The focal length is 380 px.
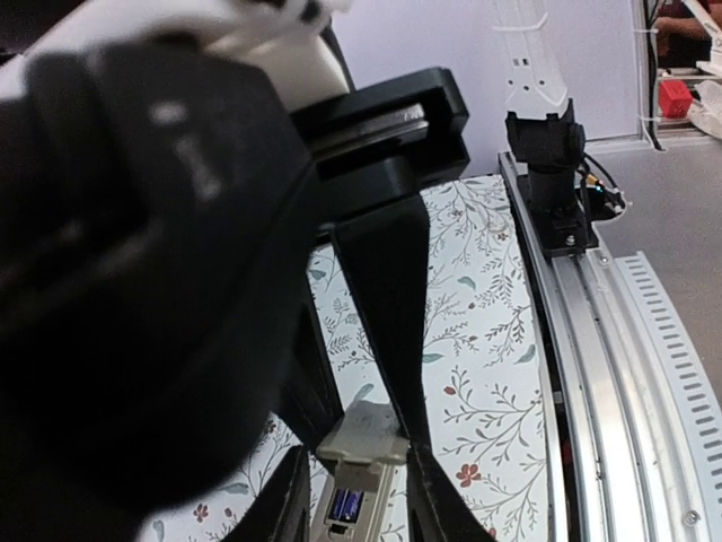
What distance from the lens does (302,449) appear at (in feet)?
0.292

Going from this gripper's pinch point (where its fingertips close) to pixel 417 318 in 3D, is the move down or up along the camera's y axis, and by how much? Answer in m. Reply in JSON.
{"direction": "up", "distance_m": 0.039}

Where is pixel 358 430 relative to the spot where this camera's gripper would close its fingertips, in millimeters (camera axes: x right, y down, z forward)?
(0, -6, 6)

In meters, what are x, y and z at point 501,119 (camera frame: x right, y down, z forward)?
(0.248, -0.252, 0.600)

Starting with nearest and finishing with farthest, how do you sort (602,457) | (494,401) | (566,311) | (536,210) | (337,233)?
(337,233), (602,457), (494,401), (566,311), (536,210)

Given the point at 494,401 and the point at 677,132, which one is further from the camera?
the point at 677,132

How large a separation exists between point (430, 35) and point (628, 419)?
0.580m

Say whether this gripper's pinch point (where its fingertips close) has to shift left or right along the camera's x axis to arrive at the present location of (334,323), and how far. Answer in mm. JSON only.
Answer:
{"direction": "left", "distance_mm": 26}

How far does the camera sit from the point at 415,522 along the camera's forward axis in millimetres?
78

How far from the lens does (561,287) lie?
14.04 inches

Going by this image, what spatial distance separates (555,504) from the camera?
20.6 centimetres

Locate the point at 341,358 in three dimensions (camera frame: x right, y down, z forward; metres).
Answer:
(-0.016, 0.093, 0.378)

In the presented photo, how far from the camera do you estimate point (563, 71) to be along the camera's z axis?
1.717ft

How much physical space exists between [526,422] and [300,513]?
24.3 cm

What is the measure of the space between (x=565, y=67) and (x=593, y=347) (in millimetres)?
480

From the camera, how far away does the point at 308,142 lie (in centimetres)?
8.4

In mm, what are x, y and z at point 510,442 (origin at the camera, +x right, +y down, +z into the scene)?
(115, 132, 253)

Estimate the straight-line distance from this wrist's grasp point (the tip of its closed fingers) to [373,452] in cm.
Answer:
0.7

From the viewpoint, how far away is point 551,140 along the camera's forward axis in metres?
0.368

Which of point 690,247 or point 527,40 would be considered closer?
point 527,40

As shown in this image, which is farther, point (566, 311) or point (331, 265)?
point (331, 265)

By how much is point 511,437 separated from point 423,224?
0.244m

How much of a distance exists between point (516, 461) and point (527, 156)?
0.320 m

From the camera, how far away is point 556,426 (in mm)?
255

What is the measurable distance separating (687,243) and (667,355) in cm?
17.5

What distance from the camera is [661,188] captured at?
421mm

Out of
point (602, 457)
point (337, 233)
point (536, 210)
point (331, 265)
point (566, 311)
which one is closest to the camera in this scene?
point (337, 233)
